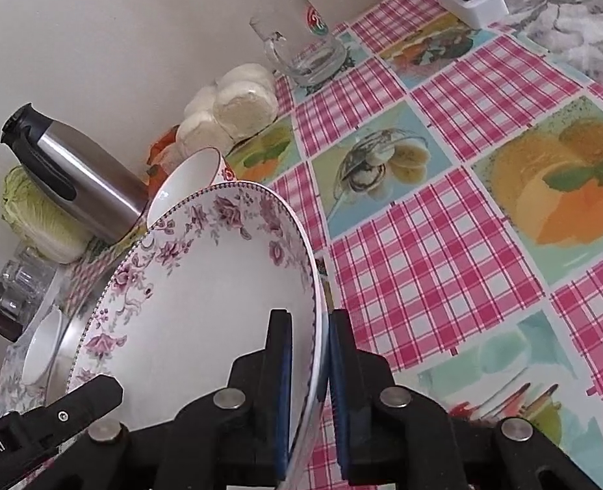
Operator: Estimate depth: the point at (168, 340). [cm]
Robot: Around 20.1 centimeters
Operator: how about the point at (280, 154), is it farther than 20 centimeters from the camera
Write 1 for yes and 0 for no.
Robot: 1
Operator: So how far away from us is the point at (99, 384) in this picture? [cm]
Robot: Around 17.7 centimeters
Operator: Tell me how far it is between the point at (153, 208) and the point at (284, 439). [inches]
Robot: Around 15.8 inches
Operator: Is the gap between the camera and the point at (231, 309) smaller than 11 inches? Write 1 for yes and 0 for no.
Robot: 1
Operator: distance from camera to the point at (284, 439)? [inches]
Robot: Around 3.0 inches
